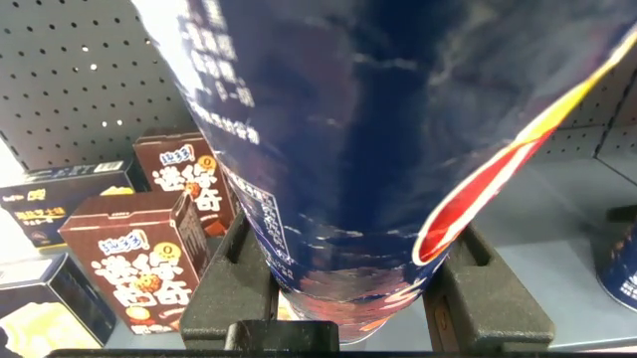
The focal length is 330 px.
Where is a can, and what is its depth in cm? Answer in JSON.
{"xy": [376, 105], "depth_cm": 3.4}
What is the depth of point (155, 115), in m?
0.432
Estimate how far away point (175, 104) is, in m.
0.426
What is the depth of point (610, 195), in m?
0.470
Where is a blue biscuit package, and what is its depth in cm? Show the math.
Pixel: (43, 198)
Opposite edges: (18, 223), (118, 161)
Apparent size = sqrt((118 - 18)^2 + (223 - 161)^2) = 118 px
Physical size ≈ 15.2 cm
Depth = focal length * physical size / apparent size = 330 * 15.2 / 118 = 42.5 cm
